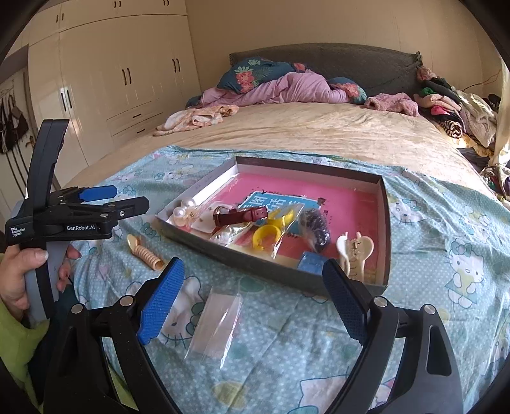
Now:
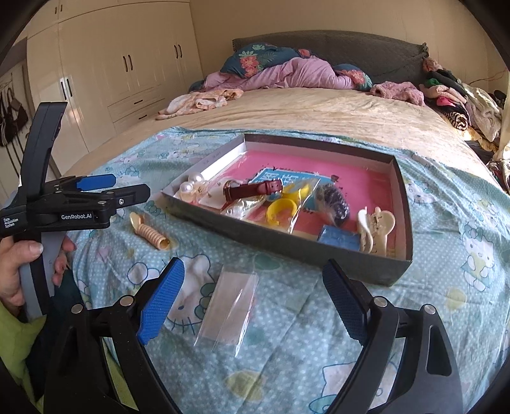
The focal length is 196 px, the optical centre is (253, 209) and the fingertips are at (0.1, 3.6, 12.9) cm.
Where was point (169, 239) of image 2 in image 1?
[163, 260]
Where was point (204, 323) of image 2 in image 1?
[193, 339]
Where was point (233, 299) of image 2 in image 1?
[219, 318]
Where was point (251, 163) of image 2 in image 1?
[242, 186]
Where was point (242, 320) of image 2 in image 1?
[226, 337]
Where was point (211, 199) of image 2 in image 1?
[202, 224]
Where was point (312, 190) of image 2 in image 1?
[296, 216]
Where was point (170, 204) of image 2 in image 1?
[164, 227]
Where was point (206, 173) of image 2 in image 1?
[198, 197]
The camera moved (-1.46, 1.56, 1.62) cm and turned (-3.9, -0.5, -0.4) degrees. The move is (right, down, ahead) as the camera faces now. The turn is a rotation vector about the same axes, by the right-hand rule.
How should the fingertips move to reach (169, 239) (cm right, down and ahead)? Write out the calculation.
Match in image 1: (163, 260)
Lens distortion: too large to triangulate
Depth ≈ 23.5 cm
Right of the camera ≈ -10.9 cm
Down from the camera ≈ 3.9 cm
Offset = (right, down, depth) − fingertips = (-10.9, 3.9, 23.5) − (0.1, 3.6, 12.9) = (-11.0, 0.3, 10.6) cm
Between the fingers? no
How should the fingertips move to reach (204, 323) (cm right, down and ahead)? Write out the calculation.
Match in image 1: (193, 339)
Lens distortion: too large to triangulate
Depth ≈ 14.9 cm
Right of the camera ≈ -4.4 cm
Down from the camera ≈ 10.2 cm
Offset = (right, down, depth) − fingertips = (-4.4, 10.2, 14.9) − (0.1, 3.6, 12.9) = (-4.5, 6.6, 2.0) cm
Between the fingers? no
